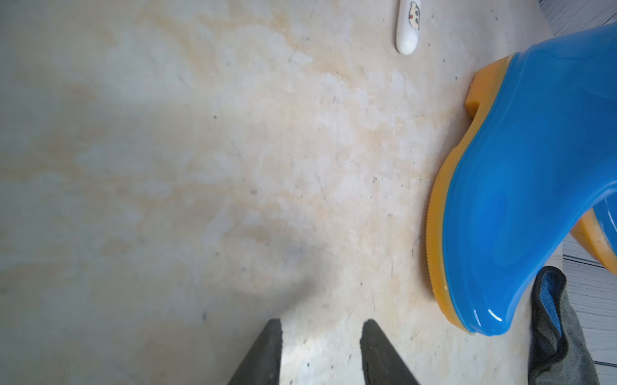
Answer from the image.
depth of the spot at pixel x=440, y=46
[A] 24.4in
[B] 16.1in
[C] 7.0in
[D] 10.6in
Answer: C
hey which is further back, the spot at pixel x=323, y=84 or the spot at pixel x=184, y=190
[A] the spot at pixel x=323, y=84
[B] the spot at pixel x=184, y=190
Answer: A
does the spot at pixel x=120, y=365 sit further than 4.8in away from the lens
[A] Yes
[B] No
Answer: B
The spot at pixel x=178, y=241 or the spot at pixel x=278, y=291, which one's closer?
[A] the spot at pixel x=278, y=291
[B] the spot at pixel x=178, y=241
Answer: B
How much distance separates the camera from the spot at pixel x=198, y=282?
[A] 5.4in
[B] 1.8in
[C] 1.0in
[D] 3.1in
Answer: D
